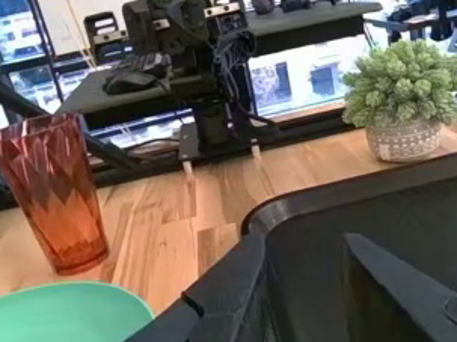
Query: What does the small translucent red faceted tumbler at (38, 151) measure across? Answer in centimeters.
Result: My estimate is 7.3 cm.
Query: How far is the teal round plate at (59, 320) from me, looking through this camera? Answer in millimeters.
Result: Its depth is about 421 mm.
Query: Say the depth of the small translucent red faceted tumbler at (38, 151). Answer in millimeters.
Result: Close to 484 mm.
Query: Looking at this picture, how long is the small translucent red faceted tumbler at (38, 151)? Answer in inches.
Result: It's about 6.8 in long.
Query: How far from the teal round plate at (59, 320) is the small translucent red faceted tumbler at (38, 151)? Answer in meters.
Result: Somewhere around 0.168 m.
